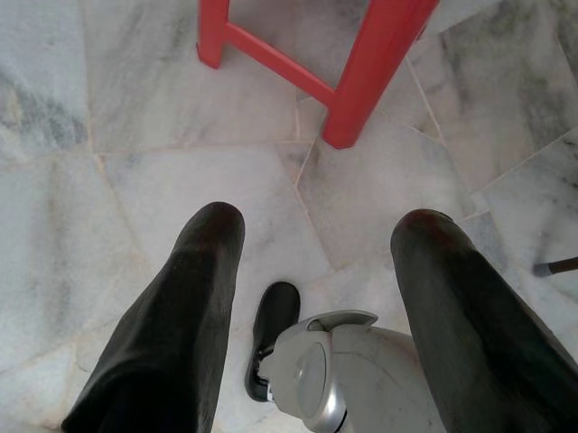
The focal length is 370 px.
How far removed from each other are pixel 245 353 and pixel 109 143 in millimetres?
436

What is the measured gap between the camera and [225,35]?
0.57m

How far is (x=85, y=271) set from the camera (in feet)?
2.02

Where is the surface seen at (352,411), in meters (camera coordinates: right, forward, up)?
(0.039, 0.227, -0.122)

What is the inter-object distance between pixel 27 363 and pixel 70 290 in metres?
0.13

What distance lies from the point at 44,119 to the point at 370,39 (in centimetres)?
56.6

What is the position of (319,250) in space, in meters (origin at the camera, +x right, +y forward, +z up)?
(0.054, 0.669, -0.062)

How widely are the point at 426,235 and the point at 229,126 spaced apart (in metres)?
0.63

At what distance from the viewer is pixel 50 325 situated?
599 mm

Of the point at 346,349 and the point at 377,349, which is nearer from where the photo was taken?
the point at 377,349

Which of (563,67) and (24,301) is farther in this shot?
(563,67)

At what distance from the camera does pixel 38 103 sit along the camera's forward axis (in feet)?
2.11

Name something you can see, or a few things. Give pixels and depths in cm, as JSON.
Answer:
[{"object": "tiled floor", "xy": [109, 207], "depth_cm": 63.2}]

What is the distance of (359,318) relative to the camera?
12.11 inches

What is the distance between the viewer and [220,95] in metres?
0.68

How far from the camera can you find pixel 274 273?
0.65 metres

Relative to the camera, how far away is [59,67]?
0.65m

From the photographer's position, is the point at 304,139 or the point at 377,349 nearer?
the point at 377,349
